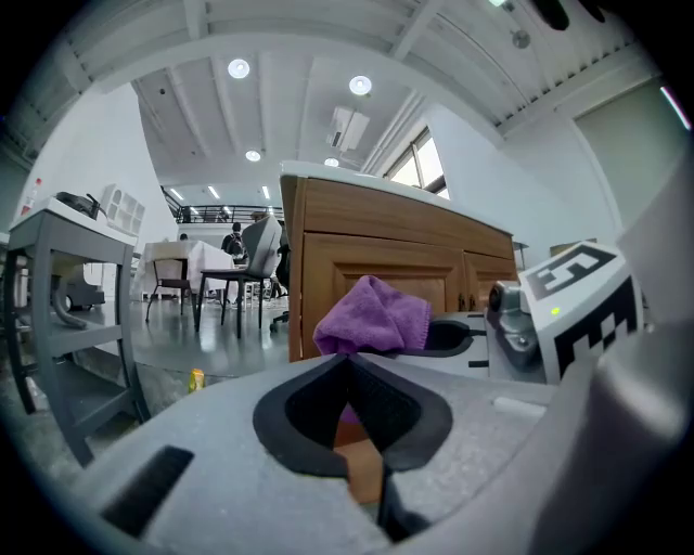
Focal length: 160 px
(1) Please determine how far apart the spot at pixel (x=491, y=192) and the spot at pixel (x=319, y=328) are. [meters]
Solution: about 3.123 meters
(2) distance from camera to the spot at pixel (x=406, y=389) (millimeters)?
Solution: about 62 millimeters
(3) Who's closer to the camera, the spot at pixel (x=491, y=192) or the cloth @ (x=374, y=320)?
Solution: the cloth @ (x=374, y=320)
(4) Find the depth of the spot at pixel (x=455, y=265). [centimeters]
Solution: about 25.1 centimeters
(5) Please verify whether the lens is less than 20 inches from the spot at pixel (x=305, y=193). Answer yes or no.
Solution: yes
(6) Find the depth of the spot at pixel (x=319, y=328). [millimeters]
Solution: about 126 millimeters
